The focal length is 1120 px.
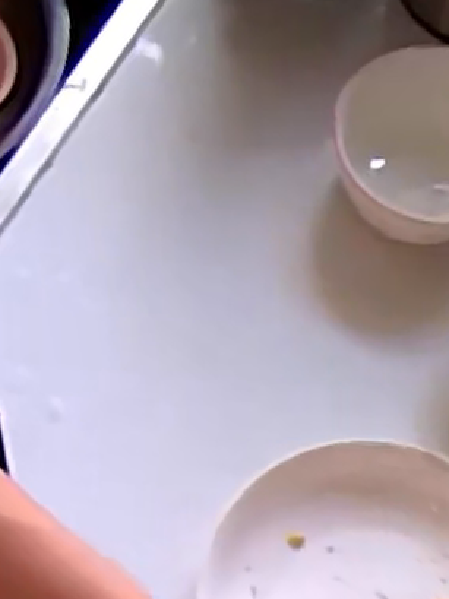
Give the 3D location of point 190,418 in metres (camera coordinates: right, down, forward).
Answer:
(-0.022, 0.078, 0.733)

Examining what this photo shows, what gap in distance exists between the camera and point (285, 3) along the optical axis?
0.864 meters

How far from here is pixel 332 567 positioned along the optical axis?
0.676 m

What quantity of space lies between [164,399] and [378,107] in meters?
0.244

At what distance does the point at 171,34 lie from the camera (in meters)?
0.843

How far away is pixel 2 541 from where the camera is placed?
463mm

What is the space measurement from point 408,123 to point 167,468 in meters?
0.286

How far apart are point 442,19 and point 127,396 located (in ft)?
1.150

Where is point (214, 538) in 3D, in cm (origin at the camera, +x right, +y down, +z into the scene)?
(-0.6, 14.8, 68.3)

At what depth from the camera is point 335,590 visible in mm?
674

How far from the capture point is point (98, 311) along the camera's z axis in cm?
76.6

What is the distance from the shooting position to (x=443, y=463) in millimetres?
674

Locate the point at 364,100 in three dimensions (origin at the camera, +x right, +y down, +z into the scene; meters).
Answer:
(0.093, -0.131, 0.784)

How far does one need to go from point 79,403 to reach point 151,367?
55mm

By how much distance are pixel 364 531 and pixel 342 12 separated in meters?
0.395

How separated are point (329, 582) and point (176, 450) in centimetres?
13.0

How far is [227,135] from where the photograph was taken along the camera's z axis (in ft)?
2.748

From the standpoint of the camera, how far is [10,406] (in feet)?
2.360
